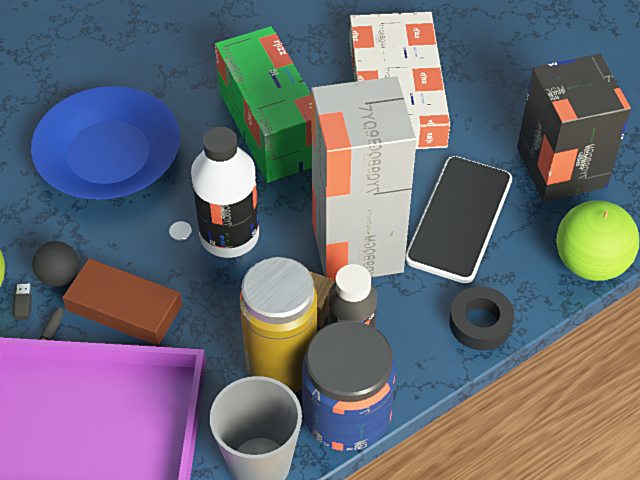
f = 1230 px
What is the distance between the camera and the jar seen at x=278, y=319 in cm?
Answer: About 99cm
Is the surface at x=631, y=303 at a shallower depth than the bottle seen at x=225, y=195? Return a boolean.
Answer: False
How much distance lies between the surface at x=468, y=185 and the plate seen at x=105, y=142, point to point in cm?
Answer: About 37cm
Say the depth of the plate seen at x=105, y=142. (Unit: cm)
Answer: About 126cm
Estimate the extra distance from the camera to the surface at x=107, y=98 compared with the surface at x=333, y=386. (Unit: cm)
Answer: About 29cm
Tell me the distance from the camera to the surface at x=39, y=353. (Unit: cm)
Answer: About 111cm
